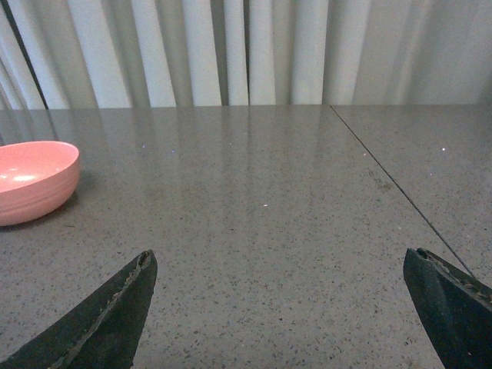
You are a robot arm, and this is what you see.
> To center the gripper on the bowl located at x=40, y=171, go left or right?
left
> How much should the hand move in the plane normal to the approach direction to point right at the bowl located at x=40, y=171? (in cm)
27.2 cm left; 10.5 cm down
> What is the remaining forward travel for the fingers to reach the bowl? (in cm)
26.9 cm
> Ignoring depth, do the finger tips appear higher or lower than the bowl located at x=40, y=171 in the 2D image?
lower
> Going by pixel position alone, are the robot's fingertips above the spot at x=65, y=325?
yes
